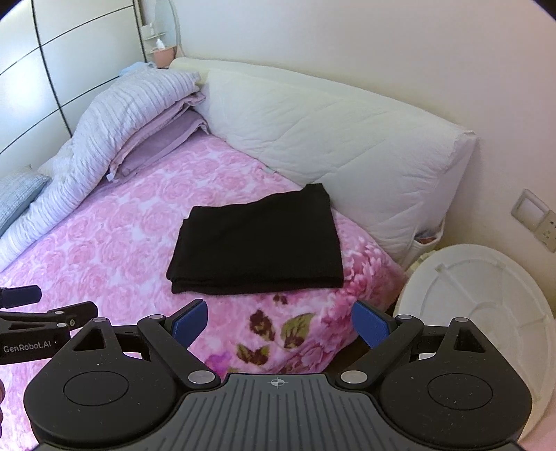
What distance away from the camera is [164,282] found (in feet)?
1.818

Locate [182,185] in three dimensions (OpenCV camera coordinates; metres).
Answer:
(-0.289, -0.170, 0.792)

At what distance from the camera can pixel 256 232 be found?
561 millimetres

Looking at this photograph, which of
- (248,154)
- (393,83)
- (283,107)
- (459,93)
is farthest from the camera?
(248,154)

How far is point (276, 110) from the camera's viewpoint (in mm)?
641

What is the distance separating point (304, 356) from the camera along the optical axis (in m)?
0.479

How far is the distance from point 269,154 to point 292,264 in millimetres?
366

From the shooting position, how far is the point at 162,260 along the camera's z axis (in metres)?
0.601

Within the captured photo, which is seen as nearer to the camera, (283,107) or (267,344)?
(267,344)

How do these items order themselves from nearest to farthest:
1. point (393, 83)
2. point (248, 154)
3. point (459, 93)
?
point (459, 93)
point (393, 83)
point (248, 154)

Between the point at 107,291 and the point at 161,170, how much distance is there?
1.630 ft

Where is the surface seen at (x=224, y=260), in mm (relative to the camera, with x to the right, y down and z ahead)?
(-99, 46, 527)

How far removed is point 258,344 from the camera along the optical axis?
1.469 feet

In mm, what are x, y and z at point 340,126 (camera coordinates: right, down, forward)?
(152, -250, 533)

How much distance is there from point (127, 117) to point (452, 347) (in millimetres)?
985

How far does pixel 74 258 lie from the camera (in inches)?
25.36

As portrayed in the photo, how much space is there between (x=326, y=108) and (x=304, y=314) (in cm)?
46.0

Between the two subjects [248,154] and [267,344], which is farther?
[248,154]

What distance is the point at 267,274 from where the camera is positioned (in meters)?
0.497

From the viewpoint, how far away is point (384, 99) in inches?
19.07

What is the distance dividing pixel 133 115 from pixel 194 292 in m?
0.660

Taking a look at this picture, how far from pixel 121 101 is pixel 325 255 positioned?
880 millimetres

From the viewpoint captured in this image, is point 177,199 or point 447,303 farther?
point 177,199
